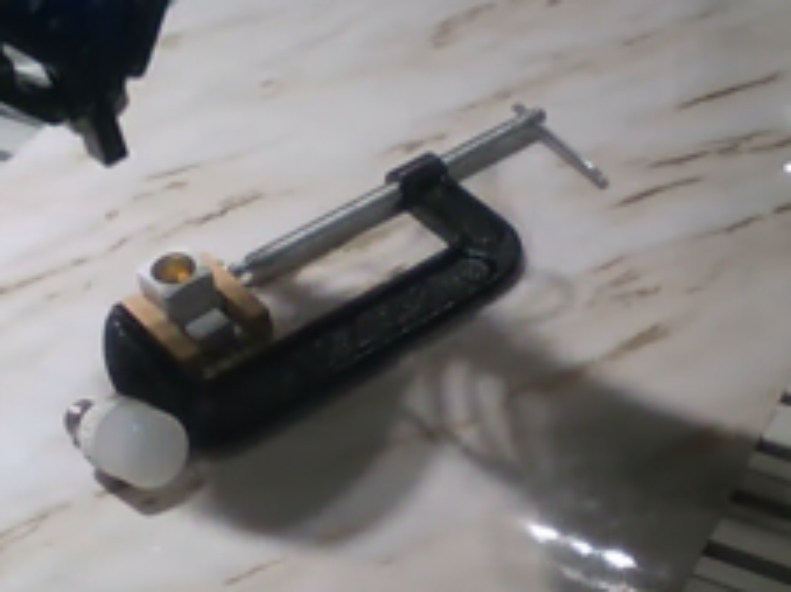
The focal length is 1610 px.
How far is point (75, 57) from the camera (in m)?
0.827
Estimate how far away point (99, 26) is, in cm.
82.6
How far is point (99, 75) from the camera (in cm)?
85.2
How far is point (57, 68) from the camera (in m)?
0.826
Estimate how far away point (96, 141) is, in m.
0.875
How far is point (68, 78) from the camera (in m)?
0.831
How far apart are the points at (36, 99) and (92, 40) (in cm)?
4.2
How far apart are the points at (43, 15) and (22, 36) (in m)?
0.015
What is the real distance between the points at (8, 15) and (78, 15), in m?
0.040
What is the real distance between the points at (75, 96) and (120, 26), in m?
0.050
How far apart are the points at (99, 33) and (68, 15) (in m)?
0.019
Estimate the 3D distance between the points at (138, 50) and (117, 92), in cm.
2.5
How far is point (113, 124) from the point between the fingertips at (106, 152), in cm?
2.6
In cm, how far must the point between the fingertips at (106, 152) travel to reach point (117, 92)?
4.5
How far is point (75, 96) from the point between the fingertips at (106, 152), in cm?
5.6
